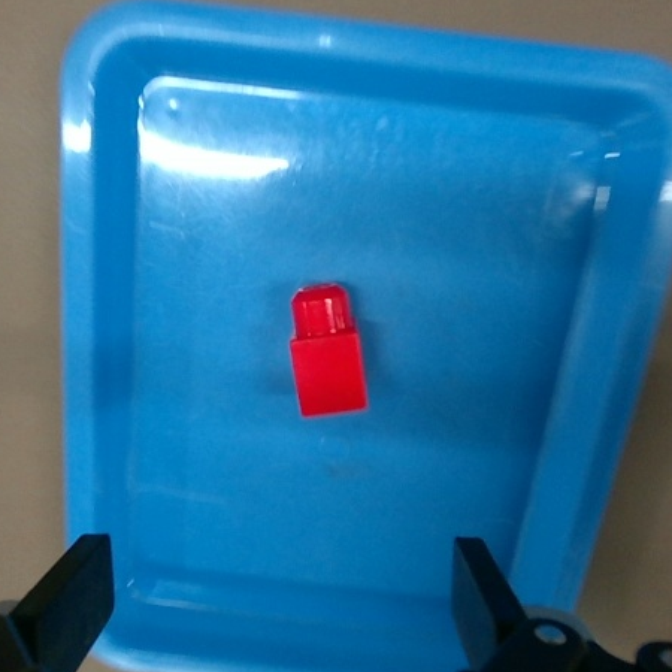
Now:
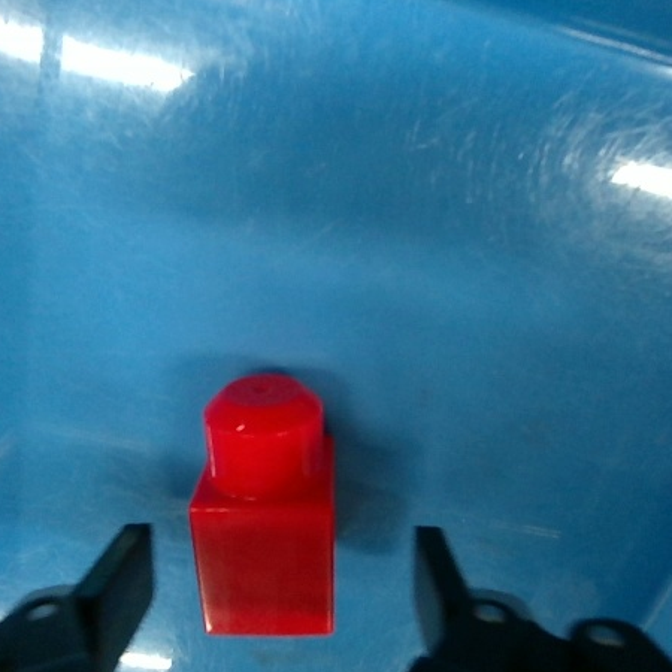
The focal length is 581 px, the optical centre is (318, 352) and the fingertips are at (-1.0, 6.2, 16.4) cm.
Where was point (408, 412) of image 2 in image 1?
[393, 300]
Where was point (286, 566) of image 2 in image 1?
[338, 368]
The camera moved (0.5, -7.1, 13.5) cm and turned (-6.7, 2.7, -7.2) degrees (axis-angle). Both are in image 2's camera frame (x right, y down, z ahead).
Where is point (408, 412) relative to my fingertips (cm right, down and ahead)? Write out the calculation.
Match in image 1: (393, 300)
Lens distortion: small
Corrected for the turn = (393, 300) rotated by (6.7, -2.7, 7.2) degrees = (377, 239)
Shift in y = 239 - 412 = -173 px
Pixels from centre = 239 - 352 = -113 px
Depth = (focal length × move down - pixels from centre × move ahead) / shift = (581 × (-7.1) - (-113) × 13.5) / (-173) = (-4125.1 - (-1525.5)) / (-173) = -2599.6 / (-173) = 15.0 cm
Right of the camera = (x - centre x) × depth / focal length = (408 - 318) × 15.0 / 581 = 2.3 cm
Down from the camera = (y - centre y) × depth / focal length = (412 - 352) × 15.0 / 581 = 1.5 cm
From the fingertips = (right, down, depth) - fingertips = (2.3, 1.5, 15.0) - (-1.0, 6.2, 16.4) = (3.3, -4.7, -1.4) cm
Between the fingers? no
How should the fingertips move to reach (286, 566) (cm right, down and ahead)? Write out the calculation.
Match in image 1: (338, 368)
Lens distortion: small
Corrected for the turn = (338, 368) rotated by (6.7, -2.7, 7.2) degrees = (313, 301)
Shift in y = 301 - 566 = -265 px
Pixels from centre = 301 - 352 = -51 px
Depth = (focal length × move down - pixels from centre × move ahead) / shift = (581 × (-7.1) - (-51) × 13.5) / (-265) = (-4125.1 - (-688.5)) / (-265) = -3436.6 / (-265) = 13.0 cm
Right of the camera = (x - centre x) × depth / focal length = (286 - 318) × 13.0 / 581 = -0.7 cm
Down from the camera = (y - centre y) × depth / focal length = (566 - 352) × 13.0 / 581 = 4.8 cm
From the fingertips = (right, down, depth) - fingertips = (-0.7, 4.8, 13.0) - (-1.0, 6.2, 16.4) = (0.3, -1.4, -3.4) cm
Between the fingers? maybe
